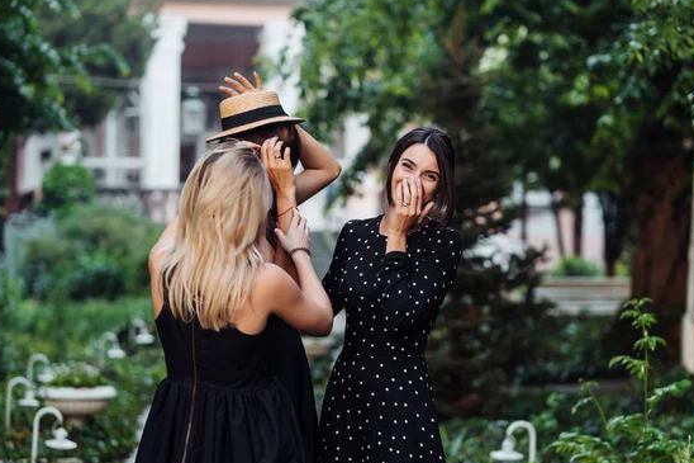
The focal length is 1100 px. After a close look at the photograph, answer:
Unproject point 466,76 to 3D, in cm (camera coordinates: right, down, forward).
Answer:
(114, -147, 1044)

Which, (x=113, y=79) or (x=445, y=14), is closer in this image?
(x=445, y=14)

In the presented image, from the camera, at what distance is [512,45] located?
11557 millimetres

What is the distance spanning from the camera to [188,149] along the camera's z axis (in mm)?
35157

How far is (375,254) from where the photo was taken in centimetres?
389

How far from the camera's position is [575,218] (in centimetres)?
2505

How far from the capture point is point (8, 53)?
887cm

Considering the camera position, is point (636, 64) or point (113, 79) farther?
point (113, 79)

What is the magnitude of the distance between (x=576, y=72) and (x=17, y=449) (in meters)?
6.40

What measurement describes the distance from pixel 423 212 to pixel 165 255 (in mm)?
914

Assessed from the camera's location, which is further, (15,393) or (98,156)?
(98,156)

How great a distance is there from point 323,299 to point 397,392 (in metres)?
0.45

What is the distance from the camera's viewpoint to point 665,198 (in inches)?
478

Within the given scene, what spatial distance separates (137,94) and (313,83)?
67.5 feet

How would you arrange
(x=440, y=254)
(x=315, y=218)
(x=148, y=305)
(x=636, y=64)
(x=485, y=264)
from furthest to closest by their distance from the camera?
(x=315, y=218) > (x=148, y=305) > (x=485, y=264) > (x=636, y=64) > (x=440, y=254)

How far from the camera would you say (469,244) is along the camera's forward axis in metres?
9.64

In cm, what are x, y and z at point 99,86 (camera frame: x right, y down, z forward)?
(-506, -295, 2237)

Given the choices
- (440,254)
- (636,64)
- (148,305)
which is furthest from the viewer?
(148,305)

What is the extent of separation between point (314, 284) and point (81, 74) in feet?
23.2

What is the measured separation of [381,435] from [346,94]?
8628 millimetres

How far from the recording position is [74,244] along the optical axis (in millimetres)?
19572

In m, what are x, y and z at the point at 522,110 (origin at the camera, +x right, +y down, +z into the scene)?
(2.16, -1.48, 13.49)

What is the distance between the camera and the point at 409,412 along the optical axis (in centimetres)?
374
